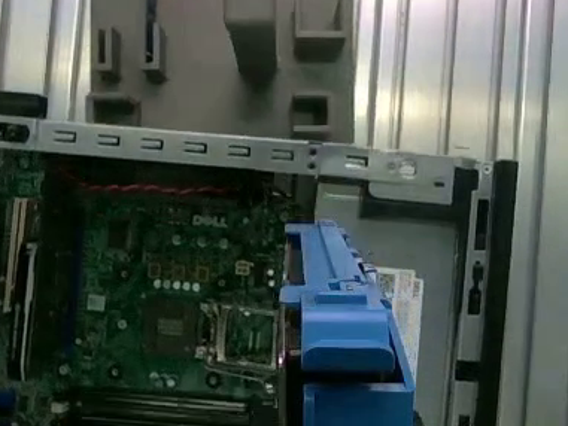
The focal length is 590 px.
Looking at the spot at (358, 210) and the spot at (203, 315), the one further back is the spot at (203, 315).
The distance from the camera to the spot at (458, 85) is 479 mm.
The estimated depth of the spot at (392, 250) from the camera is 314 mm.
